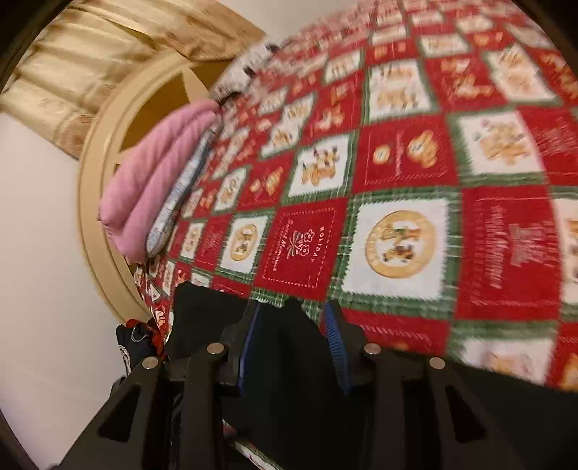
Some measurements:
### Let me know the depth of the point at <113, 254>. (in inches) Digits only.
28.8

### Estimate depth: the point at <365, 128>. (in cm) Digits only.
21.1

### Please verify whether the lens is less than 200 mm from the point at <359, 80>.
No

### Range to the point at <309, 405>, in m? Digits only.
0.140

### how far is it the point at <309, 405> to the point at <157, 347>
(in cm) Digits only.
74.3

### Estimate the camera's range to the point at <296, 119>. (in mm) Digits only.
328

